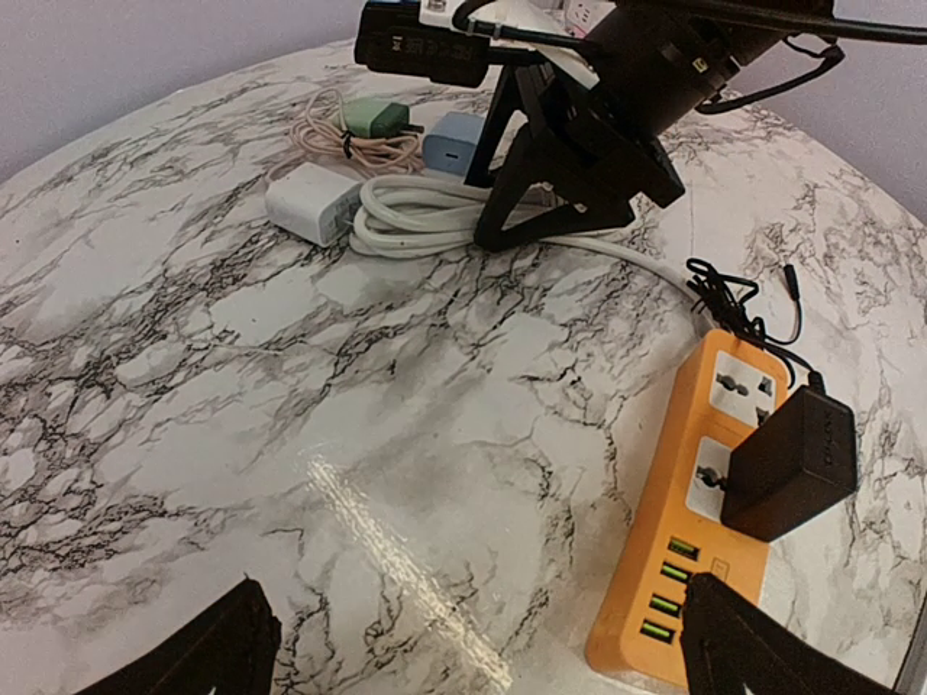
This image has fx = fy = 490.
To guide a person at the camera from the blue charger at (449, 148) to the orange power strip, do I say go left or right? Right
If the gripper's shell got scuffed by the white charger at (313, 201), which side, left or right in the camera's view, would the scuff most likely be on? Left
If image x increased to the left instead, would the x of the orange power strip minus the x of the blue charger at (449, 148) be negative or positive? Negative
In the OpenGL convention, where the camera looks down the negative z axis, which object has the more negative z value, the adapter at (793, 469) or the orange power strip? The orange power strip
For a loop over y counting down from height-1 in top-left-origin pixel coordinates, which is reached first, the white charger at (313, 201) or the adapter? The adapter
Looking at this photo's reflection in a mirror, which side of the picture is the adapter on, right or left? Left
